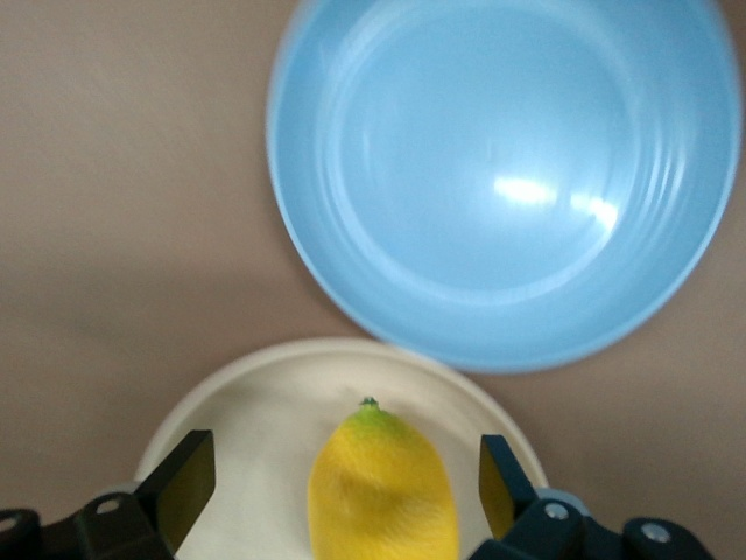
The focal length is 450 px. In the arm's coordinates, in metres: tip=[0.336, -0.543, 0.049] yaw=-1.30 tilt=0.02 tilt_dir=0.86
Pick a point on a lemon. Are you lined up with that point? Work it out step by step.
Lemon: at (382, 483)
Going straight down, the gripper lands at: (353, 425)
Offset right in the picture ≈ 0.013 m
Offset up in the picture ≈ -0.017 m
Picture right, in the arm's axes = (cos(yaw), sin(yaw)) = (cos(-1.30), sin(-1.30)) = (0.267, -0.964)
Picture up, in the arm's axes = (-sin(yaw), cos(yaw)) = (0.964, 0.267)
Move = offset right × picture right + offset up × picture up = 0.013 × (0.267, -0.964) + (-0.017) × (0.964, 0.267) = (-0.013, -0.017) m
Goal = tip + move = (0.336, -0.543) + (-0.013, -0.017) = (0.323, -0.560) m
Length of the move = √((-0.013)² + (-0.017)²) = 0.021 m
Lined up (within 0.02 m)? 0.021 ≥ 0.02, so no
